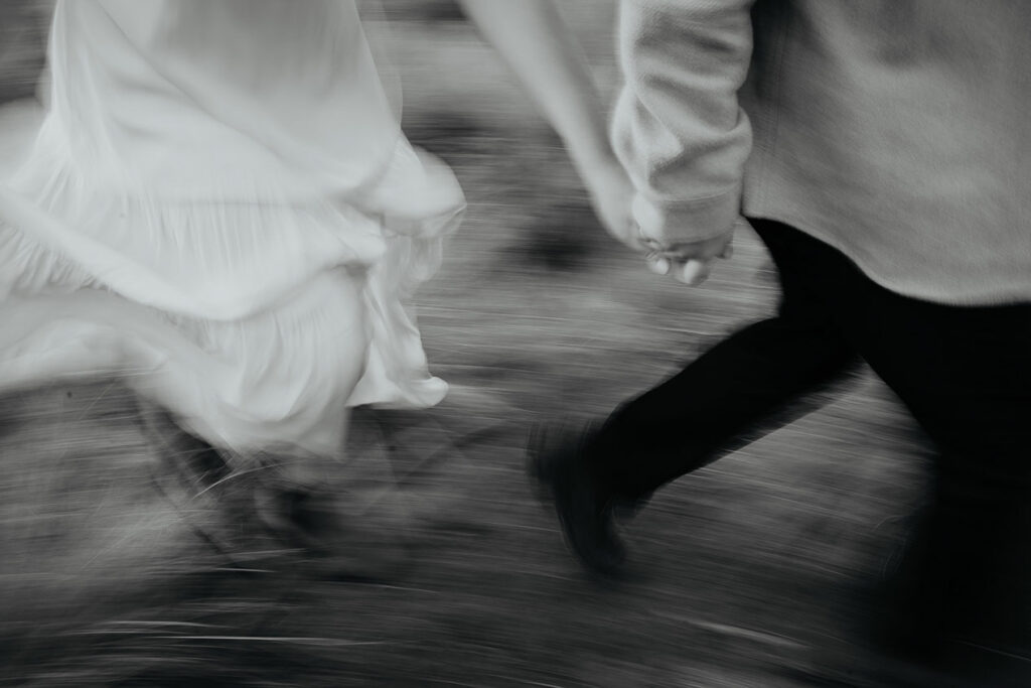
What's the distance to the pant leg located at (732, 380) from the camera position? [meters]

2.228

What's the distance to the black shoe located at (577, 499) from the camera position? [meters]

2.325

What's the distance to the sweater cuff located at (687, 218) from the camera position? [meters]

2.062

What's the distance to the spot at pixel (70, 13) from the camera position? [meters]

2.179

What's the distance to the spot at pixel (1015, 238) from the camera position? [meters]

1.978

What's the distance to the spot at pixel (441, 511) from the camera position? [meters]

2.349

